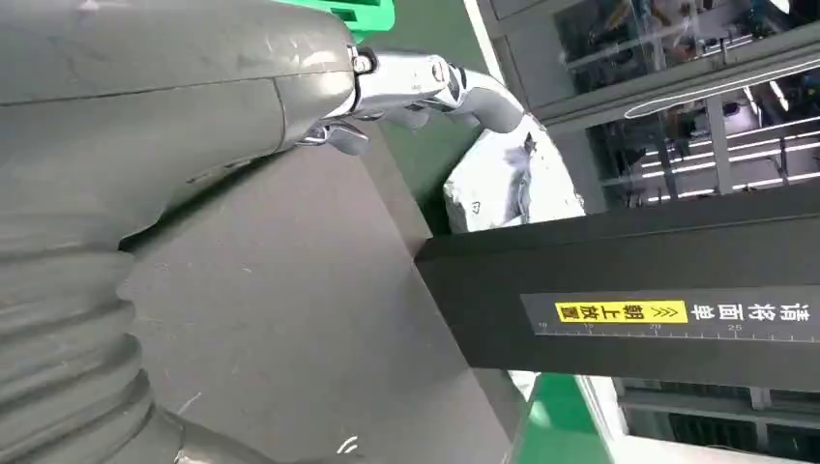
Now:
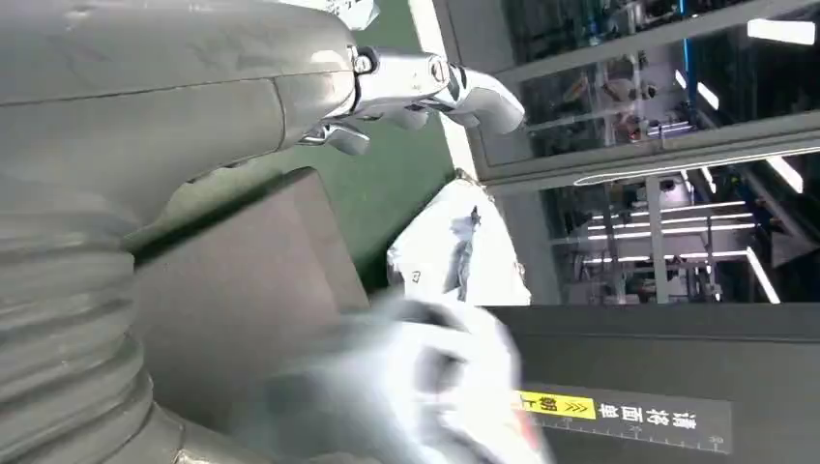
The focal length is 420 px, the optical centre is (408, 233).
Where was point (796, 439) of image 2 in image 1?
out of view
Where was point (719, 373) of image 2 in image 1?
out of view
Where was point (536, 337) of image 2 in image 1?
[617, 241]
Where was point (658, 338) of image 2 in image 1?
[761, 222]
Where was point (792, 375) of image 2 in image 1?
out of view
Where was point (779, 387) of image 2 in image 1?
out of view
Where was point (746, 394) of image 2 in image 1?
out of view
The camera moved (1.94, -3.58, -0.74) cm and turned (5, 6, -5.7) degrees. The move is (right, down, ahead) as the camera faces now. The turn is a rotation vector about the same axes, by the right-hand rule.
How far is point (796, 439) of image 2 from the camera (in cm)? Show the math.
Match in image 1: out of view, so can't triangulate
Depth ≈ 27.7 cm
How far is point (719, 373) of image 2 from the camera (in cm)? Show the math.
Match in image 1: out of view, so can't triangulate
Depth ≈ 27.9 cm
